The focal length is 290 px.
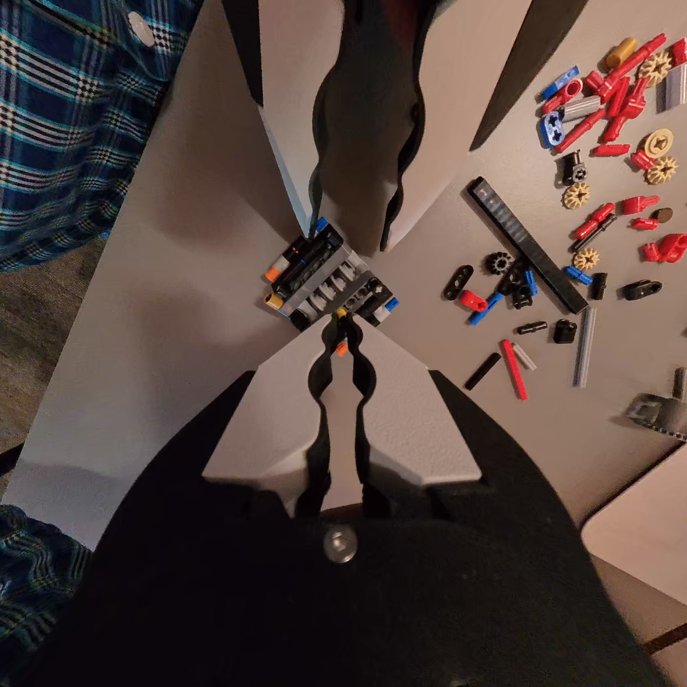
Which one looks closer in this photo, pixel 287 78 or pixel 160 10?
pixel 287 78

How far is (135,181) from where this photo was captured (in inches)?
6.67

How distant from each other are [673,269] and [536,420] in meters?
0.120

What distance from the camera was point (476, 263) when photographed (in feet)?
0.577

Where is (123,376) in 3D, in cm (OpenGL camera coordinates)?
(-16.3, -2.5, -21.4)

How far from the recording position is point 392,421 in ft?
0.253

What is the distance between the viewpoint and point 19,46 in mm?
94

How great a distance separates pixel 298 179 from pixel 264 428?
10.4 centimetres

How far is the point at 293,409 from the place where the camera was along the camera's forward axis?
0.264 ft

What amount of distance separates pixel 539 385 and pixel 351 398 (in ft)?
0.429

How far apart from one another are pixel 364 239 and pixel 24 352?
1.476m

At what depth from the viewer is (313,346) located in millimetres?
106

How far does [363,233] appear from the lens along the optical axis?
0.569ft

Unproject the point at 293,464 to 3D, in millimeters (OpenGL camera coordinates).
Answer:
(-12, -28, -67)

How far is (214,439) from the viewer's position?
72mm

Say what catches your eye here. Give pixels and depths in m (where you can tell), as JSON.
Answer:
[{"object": "small pin", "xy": [340, 313]}, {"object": "assembly", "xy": [323, 278], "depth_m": 0.165}]

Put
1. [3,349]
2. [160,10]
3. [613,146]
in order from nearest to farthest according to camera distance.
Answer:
[160,10]
[613,146]
[3,349]

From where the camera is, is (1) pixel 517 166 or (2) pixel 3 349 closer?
(1) pixel 517 166
